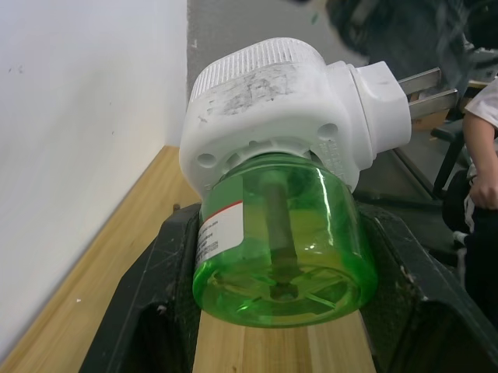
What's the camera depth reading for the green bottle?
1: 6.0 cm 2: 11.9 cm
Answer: 1
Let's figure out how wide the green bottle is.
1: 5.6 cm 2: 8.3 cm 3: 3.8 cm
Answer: 3
